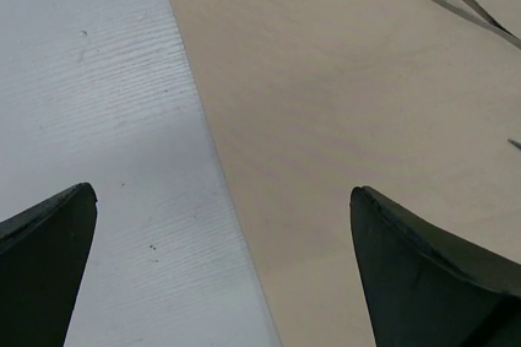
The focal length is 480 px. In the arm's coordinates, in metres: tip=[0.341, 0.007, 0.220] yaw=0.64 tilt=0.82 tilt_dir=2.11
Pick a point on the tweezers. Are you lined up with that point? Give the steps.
Tweezers: at (486, 21)
Where the gripper would land if lowered straight down: (207, 145)
Error right in the picture ≈ 0.212 m
Error up in the picture ≈ 0.094 m
Picture right, in the arm's axes = (cos(yaw), sin(yaw)) = (cos(0.64), sin(0.64)) = (0.802, 0.597)
Picture up, in the arm's axes = (-sin(yaw), cos(yaw)) = (-0.597, 0.802)
Move = error right × picture right + error up × picture up = 0.212 × (0.802, 0.597) + 0.094 × (-0.597, 0.802) = (0.114, 0.202) m
Goal = tip + move = (0.341, 0.007) + (0.114, 0.202) = (0.455, 0.209) m
Distance to move = √(0.114² + 0.202²) = 0.232 m
Lined up (within 0.02 m)? 0.232 ≥ 0.02, so no
